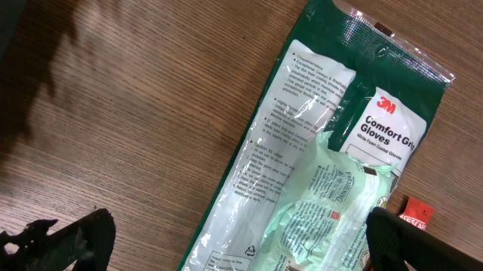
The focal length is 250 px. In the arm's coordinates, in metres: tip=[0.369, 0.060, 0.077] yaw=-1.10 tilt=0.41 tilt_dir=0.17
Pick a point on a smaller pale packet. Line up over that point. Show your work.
Smaller pale packet: pixel (321, 200)
Where the gripper would land: (225, 173)
Offset right in the picture ≈ 0.057 m
Offset up in the picture ≈ -0.010 m
Picture right, in the arm's axes = (cos(yaw), sin(yaw)) = (cos(-1.10), sin(-1.10)) = (0.454, -0.891)
Picture up, in the arm's axes = (-sin(yaw), cos(yaw)) = (0.891, 0.454)
Move = offset right · picture right + offset up · picture up = 0.057 · (0.454, -0.891) + (-0.010) · (0.891, 0.454) = (0.017, -0.055) m
Target = tip + move = (0.369, 0.060) + (0.017, -0.055) = (0.386, 0.005) m
Distance to move = √(0.017² + (-0.055)²) = 0.058 m
Lined up before the move (within 0.02 m)? 0.058 ≥ 0.02, so no
